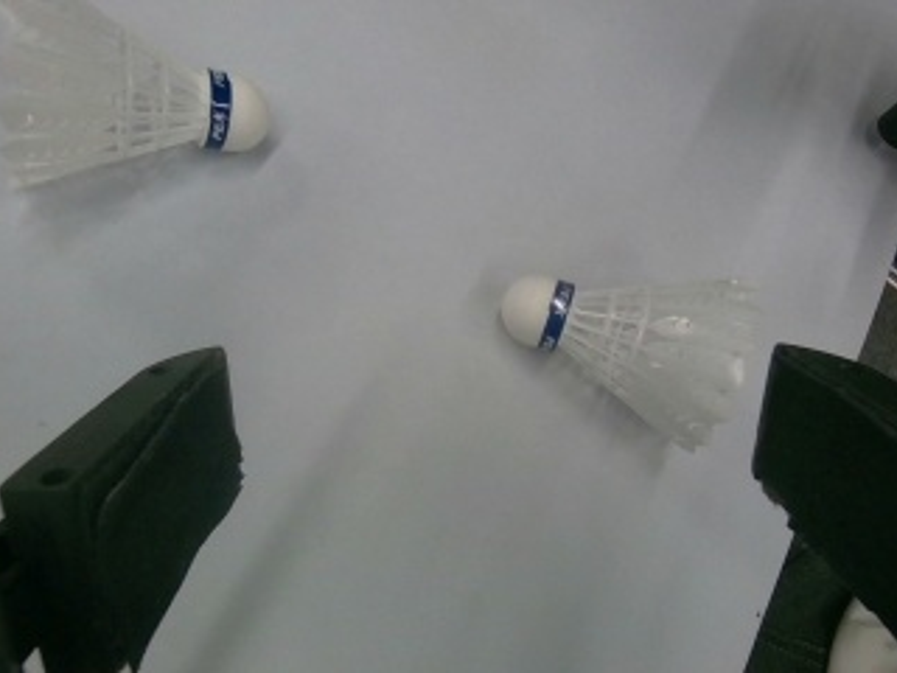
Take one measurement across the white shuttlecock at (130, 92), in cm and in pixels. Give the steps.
True size ≈ 7.0 cm
Edges: (15, 92), (256, 92)
Size in the image = 256 − 15 = 241 px
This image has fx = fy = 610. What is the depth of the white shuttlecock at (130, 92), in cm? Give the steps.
Distance = focal length × true size / size in the image = 610 × 7.0 / 241 = 17.7 cm
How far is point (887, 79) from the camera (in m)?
0.335
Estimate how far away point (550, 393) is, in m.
0.229
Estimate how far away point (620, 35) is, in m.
0.290
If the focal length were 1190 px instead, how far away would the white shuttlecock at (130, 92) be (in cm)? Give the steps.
Distance = focal length × true size / size in the image = 1190 × 7.0 / 241 = 34.6 cm
